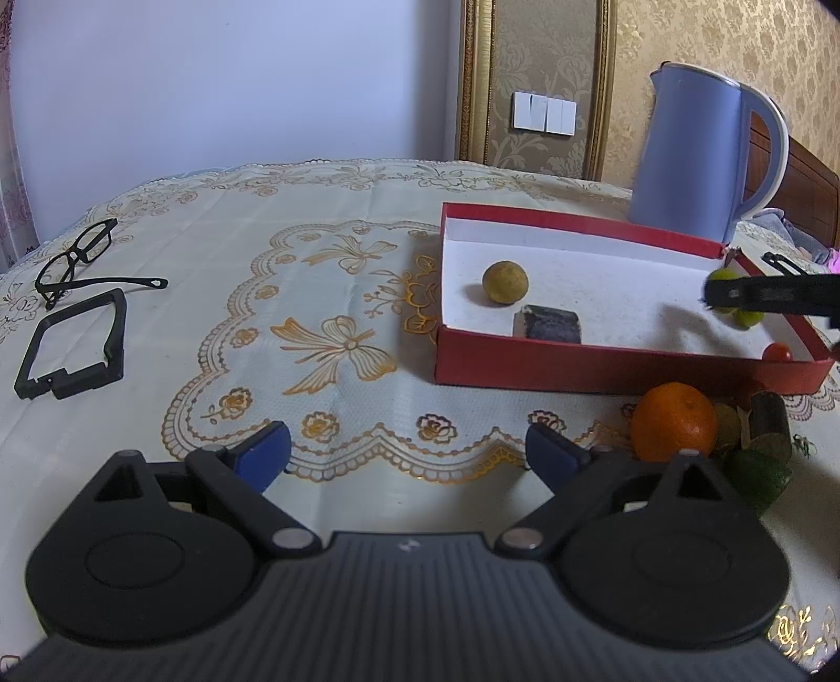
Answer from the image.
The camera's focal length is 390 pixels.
Input: depth from camera for the tan round fruit located at (505, 281)
Use inches. Digits only.
Output: 9.2
Input: depth from camera for the blue kettle located at (698, 152)
Use inches. Digits only.
Output: 12.3
Input: depth from camera for the red box located at (577, 364)
Use inches. Digits only.
Output: 6.7
Input: Any idea how wide the tan round fruit located at (505, 281) is? Use inches. Digits only.
Output: 1.1
